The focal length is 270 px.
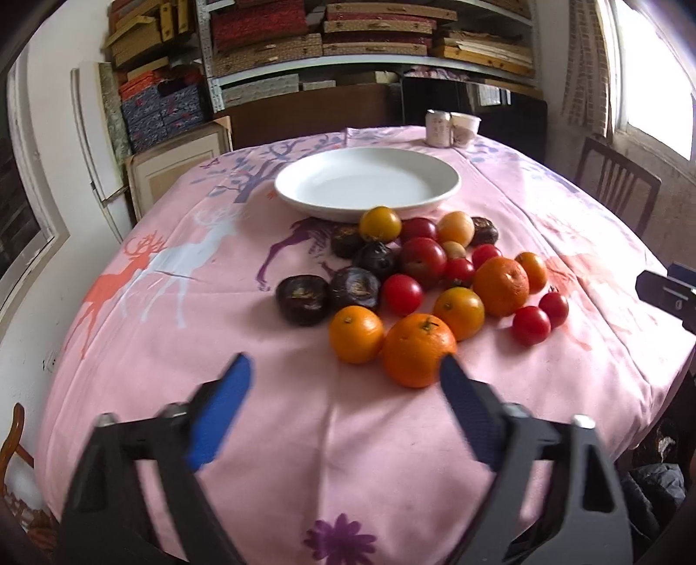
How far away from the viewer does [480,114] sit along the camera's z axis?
3.493 feet

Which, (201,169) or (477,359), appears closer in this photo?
(477,359)

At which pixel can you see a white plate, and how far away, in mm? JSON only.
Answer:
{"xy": [368, 185], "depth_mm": 373}

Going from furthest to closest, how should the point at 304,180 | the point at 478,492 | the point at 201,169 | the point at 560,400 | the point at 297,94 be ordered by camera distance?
the point at 297,94 > the point at 201,169 > the point at 304,180 > the point at 560,400 > the point at 478,492

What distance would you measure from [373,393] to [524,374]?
10.3cm

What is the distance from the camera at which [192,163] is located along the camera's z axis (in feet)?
3.588

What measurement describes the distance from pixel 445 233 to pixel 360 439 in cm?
19.2

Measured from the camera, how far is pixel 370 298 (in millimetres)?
194

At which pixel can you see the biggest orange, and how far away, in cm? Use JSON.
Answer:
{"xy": [418, 350], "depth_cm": 13.8}

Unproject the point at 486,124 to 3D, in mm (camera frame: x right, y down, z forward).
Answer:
(768, -872, 1098)

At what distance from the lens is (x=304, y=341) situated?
0.188 meters

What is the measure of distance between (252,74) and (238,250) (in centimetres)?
123.2

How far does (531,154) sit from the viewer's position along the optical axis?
46.39 inches

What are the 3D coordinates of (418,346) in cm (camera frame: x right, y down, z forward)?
(4.0, 3.3, 13.9)

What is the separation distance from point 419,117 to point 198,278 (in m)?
1.282

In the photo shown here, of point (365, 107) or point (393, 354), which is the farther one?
point (365, 107)

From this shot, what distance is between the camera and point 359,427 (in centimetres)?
13.4

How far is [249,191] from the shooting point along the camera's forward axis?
420 millimetres

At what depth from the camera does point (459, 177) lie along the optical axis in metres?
0.311
